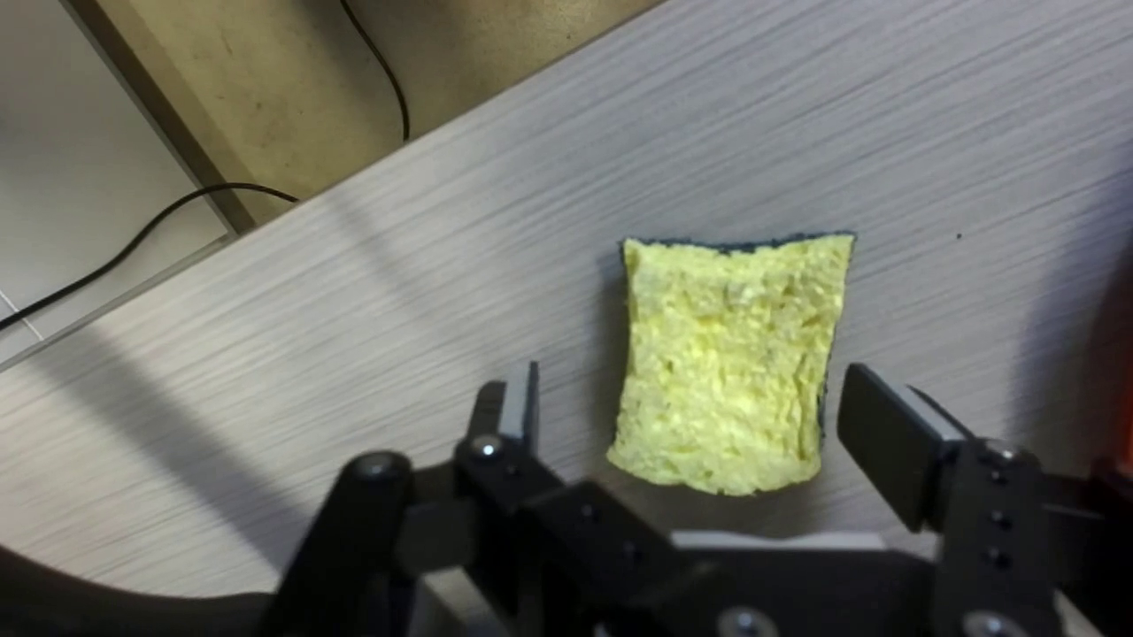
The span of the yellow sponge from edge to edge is 0.045 metres.
